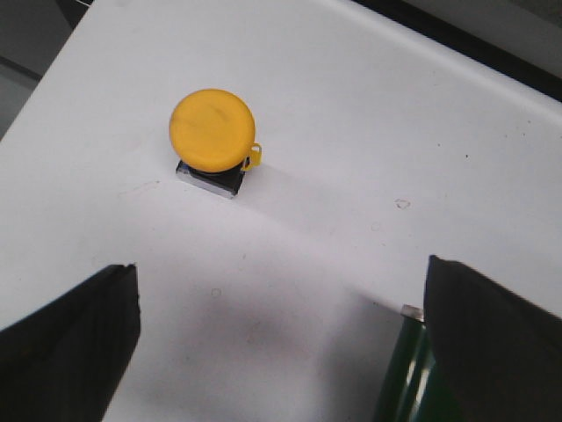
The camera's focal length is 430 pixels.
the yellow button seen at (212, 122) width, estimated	37 mm.
